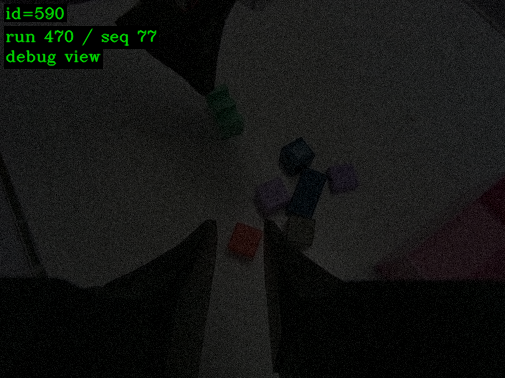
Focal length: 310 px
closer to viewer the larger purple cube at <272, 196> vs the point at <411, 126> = the larger purple cube at <272, 196>
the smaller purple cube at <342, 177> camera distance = 14 inches
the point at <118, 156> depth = 15 inches
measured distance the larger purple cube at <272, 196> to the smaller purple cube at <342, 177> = 4 inches
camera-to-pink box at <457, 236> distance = 14 inches
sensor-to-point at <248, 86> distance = 17 inches
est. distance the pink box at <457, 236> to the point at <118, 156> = 17 inches
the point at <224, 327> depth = 13 inches
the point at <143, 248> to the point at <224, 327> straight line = 5 inches
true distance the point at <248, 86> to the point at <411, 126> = 9 inches
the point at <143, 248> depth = 14 inches
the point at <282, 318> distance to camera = 3 inches
